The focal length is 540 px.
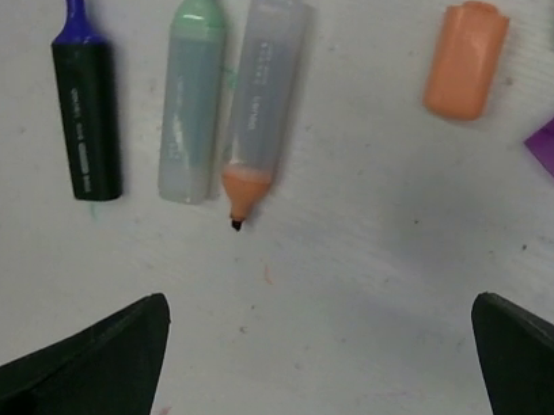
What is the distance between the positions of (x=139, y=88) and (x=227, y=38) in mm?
50

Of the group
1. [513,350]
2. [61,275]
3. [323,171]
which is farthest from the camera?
[61,275]

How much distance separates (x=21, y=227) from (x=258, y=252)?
0.440ft

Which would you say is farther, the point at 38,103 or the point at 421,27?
the point at 38,103

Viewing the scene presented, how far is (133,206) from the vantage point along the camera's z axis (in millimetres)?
271

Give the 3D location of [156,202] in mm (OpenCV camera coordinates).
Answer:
(-58, -2, 266)

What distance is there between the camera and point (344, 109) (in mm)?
228

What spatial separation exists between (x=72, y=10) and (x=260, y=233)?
13.0cm

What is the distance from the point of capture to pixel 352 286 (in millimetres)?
243

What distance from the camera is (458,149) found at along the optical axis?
0.216 m

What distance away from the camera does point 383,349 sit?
24.4cm

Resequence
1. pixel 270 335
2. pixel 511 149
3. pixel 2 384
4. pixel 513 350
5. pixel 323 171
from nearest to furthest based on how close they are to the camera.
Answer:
pixel 2 384 → pixel 513 350 → pixel 511 149 → pixel 323 171 → pixel 270 335

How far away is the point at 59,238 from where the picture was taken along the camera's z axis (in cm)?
28.9

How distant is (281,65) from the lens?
8.71 inches

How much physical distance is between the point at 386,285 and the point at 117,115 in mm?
150

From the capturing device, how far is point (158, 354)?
141 mm

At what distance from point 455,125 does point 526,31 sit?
44mm

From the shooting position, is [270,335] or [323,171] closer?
[323,171]

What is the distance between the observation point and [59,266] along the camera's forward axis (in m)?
0.293

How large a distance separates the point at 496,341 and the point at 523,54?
0.419 feet

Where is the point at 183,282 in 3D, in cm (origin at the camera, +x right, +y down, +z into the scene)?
(-4.6, 3.8, 27.1)

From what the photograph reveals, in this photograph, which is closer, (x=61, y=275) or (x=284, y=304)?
(x=284, y=304)

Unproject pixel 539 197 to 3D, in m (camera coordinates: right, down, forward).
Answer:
(0.107, -0.004, 0.209)
